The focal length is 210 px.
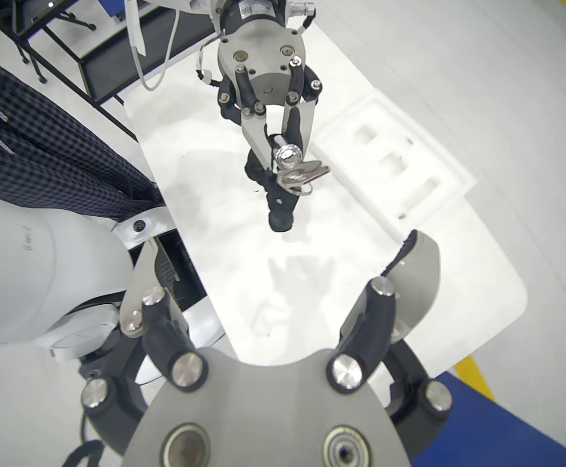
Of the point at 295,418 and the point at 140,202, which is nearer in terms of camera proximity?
the point at 295,418

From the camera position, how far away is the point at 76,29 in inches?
60.02

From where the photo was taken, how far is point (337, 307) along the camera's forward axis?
446 millimetres

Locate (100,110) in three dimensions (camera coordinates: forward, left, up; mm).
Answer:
(852, 752, 483)

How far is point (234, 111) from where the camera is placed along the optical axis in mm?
177

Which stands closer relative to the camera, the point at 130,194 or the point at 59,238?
the point at 59,238

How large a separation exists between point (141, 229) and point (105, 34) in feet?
5.983

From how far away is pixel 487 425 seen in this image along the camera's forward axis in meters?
0.307

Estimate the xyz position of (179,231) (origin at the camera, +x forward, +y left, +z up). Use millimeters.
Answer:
(505, 235, -16)

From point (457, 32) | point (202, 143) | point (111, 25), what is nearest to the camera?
point (202, 143)

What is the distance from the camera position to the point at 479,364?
90.2 centimetres

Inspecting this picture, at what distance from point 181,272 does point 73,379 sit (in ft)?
3.564

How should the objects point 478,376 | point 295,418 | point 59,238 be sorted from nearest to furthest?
1. point 295,418
2. point 59,238
3. point 478,376

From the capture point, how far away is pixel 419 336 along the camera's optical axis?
420 mm

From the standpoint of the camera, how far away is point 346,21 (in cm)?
137.6

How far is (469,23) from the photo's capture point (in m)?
1.289

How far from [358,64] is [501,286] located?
1.443 m

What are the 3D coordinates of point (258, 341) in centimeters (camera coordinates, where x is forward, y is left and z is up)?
(44.7, 4.3, -24.9)

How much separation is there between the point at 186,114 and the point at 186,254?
0.495 m

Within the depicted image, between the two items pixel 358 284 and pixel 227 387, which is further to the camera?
pixel 358 284

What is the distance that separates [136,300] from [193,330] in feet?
2.367

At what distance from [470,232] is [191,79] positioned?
815mm

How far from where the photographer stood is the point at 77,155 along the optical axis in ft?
2.197
